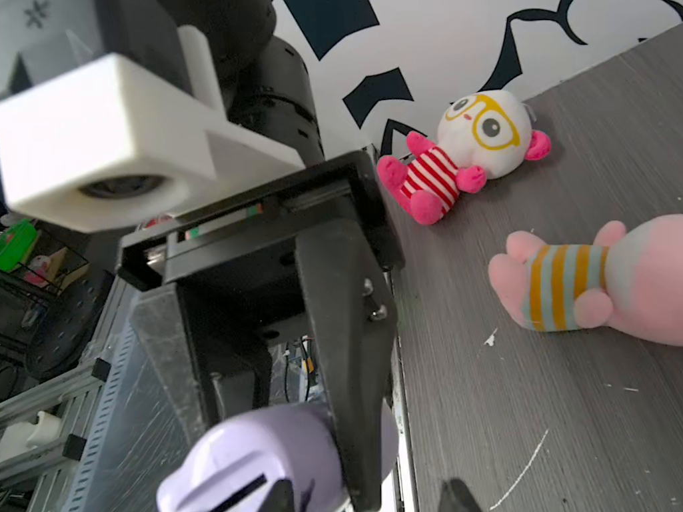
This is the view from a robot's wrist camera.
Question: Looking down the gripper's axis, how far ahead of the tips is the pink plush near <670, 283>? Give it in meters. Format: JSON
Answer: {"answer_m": 0.216}

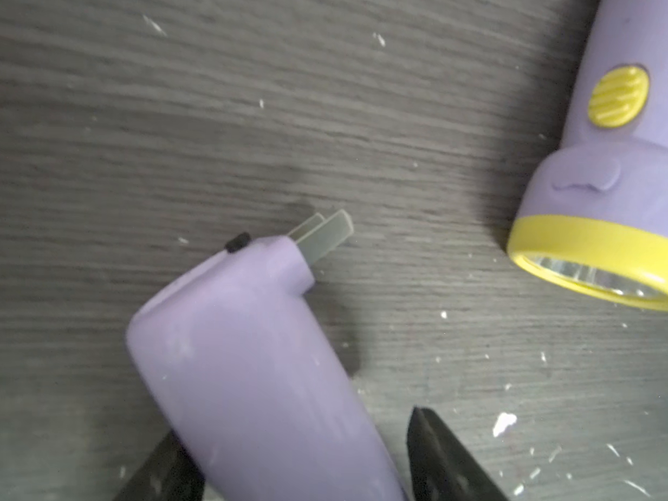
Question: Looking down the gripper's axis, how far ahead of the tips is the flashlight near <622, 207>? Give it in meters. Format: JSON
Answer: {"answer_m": 0.018}

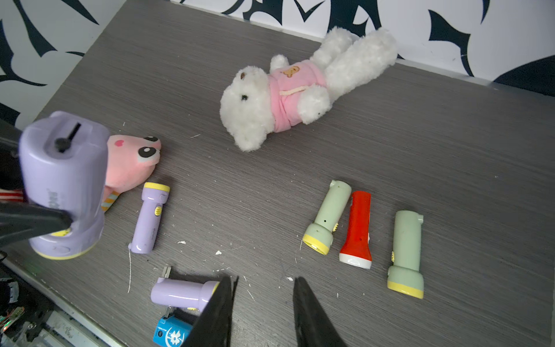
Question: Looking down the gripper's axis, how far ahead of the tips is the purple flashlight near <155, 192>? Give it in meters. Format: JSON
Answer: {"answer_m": 0.250}

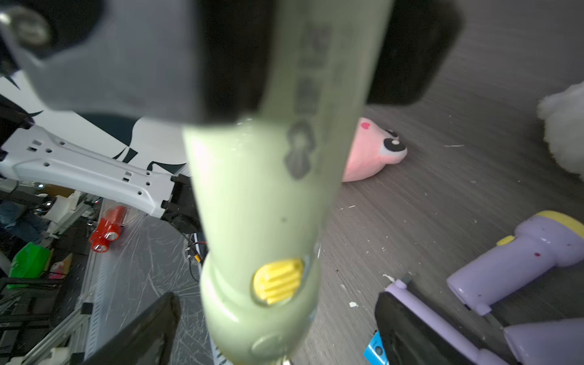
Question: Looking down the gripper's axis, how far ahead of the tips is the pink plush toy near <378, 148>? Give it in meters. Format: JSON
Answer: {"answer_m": 0.218}

